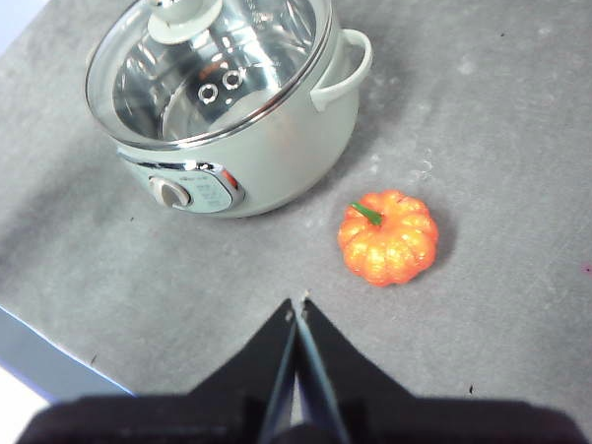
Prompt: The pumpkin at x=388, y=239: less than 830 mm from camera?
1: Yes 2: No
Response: 1

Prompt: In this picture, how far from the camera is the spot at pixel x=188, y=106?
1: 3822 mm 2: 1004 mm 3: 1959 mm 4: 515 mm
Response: 4

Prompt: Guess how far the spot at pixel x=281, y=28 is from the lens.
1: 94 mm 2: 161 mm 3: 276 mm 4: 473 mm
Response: 4

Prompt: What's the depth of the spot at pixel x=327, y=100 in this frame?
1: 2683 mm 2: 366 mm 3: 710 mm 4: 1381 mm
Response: 2

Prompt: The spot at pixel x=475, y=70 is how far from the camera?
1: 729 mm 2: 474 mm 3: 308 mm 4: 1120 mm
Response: 2

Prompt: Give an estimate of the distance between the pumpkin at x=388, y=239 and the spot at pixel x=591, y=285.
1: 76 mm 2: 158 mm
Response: 2

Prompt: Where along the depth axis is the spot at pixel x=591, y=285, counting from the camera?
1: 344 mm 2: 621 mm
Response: 1

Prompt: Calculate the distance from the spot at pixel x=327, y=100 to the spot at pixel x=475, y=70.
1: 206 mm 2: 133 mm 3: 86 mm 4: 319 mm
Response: 1

